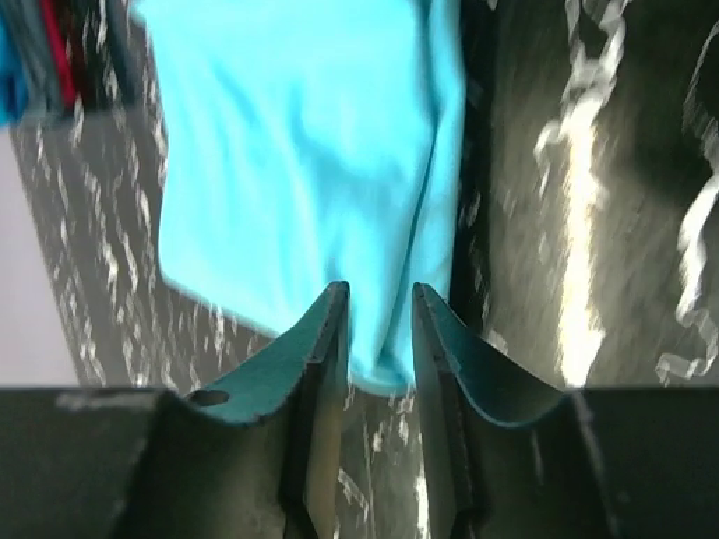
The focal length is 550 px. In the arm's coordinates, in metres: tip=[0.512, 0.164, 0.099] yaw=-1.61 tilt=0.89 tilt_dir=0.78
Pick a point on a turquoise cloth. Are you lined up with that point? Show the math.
Turquoise cloth: pixel (306, 41)
Spot straight below the gripper: (532, 218)
Offset right in the picture ~ -0.092 m
Offset up in the picture ~ 0.066 m
Picture right, in the arm's axes = (cos(yaw), sin(yaw)) = (cos(-1.61), sin(-1.61)) = (-0.039, -0.999)
Picture up, in the arm's axes = (-sin(yaw), cos(yaw)) = (0.999, -0.039)
Move = offset right * picture right + offset up * picture up = -0.092 * (-0.039, -0.999) + 0.066 * (0.999, -0.039) = (0.070, 0.089) m
Target = tip + move = (0.512, 0.164) + (0.070, 0.089) = (0.582, 0.253) m
Distance to move = sqrt(0.070**2 + 0.089**2) = 0.113 m
Lined up (within 0.02 m)? 0.113 >= 0.02, so no
